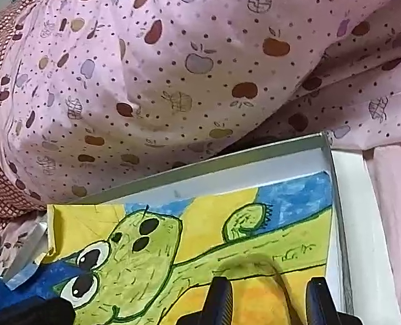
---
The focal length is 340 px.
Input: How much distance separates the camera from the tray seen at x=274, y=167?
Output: About 28.1 cm
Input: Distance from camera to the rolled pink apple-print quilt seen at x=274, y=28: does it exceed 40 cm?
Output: No
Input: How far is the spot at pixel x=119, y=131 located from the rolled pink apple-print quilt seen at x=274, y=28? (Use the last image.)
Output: About 16.4 cm
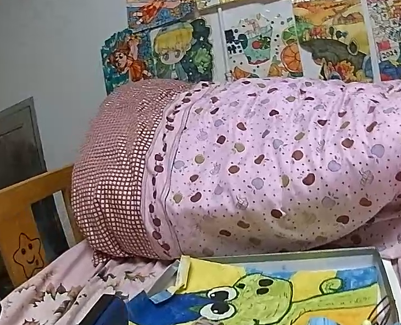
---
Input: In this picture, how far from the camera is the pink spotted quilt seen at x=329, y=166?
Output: About 45.4 cm
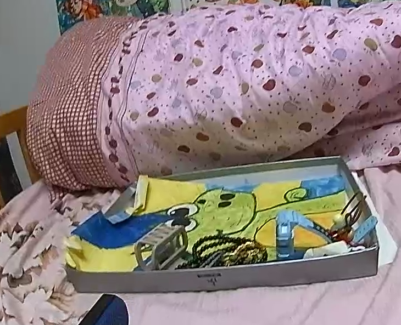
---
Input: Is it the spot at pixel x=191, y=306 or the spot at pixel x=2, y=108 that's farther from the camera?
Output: The spot at pixel x=2, y=108
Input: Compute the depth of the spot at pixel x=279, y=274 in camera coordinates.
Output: About 29.1 cm
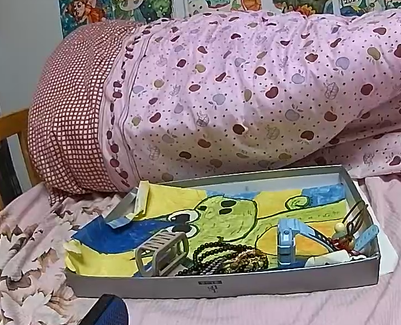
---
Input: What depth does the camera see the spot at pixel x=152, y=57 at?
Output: About 61.8 cm
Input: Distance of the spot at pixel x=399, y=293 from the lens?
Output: About 24.0 cm
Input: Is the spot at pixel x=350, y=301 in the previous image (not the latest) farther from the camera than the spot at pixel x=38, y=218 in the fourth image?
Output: No
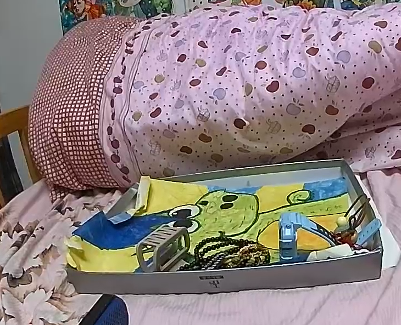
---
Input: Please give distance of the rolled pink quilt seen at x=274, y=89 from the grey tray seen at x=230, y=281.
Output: About 27.9 cm
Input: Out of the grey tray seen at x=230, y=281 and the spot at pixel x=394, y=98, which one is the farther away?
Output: The spot at pixel x=394, y=98
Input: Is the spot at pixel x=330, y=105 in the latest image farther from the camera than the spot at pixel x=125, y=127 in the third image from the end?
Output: No
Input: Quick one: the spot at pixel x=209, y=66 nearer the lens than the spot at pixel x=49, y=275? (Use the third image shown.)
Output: No
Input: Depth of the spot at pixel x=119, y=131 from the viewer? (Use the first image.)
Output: About 30.2 cm
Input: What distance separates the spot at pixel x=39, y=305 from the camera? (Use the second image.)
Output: About 56.0 cm
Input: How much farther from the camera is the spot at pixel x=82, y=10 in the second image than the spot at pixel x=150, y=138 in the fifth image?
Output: 85.3 cm
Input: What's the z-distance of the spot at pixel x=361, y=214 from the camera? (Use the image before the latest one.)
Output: About 36.1 cm
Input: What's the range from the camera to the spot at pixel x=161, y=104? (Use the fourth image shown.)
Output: About 54.7 cm
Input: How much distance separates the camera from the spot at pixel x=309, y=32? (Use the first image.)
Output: About 21.0 cm
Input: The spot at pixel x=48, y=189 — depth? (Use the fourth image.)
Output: About 68.8 cm
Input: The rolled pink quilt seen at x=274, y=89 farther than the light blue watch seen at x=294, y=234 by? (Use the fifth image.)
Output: About 16.1 cm
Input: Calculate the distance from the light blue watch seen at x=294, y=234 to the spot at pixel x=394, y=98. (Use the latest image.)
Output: About 33.4 cm
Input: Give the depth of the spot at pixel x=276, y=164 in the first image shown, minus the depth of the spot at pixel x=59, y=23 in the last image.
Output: -99.0 cm
